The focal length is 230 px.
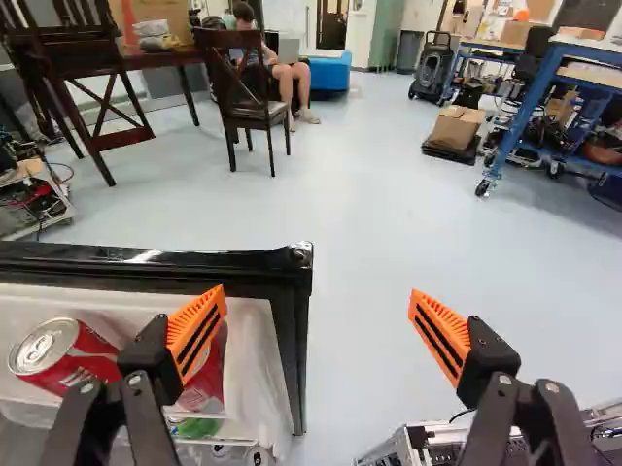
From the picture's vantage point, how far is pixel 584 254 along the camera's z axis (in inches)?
53.36

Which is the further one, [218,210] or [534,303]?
[218,210]

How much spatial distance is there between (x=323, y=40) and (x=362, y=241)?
7.758 metres

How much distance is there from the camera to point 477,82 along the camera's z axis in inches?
136.71

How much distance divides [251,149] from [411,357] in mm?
2159

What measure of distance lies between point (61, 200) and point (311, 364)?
161.6cm

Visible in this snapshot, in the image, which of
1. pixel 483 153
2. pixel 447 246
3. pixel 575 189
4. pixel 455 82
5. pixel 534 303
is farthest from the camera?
pixel 455 82

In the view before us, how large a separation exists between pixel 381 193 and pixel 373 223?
39.1cm

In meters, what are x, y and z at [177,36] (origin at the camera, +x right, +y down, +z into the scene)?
(-1.105, -1.589, 1.739)

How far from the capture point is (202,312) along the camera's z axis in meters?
0.145

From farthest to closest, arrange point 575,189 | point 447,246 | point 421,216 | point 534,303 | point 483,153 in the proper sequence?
point 483,153
point 575,189
point 421,216
point 447,246
point 534,303

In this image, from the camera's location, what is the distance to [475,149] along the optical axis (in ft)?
7.671

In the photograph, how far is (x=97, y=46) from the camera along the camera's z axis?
1.235m

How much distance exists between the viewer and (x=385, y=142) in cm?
253.6

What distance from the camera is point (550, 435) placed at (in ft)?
0.273

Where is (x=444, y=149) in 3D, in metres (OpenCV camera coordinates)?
(1.220, -0.920, 2.276)

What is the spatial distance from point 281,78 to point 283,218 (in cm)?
180.1

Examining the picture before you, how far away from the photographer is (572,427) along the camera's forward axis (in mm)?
82

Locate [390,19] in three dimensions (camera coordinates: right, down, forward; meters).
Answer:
(1.707, -5.479, 5.589)

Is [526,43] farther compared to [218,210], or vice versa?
[526,43]

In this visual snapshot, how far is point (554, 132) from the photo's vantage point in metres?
1.518

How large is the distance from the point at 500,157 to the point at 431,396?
1.742 metres

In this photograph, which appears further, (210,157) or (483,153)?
(483,153)
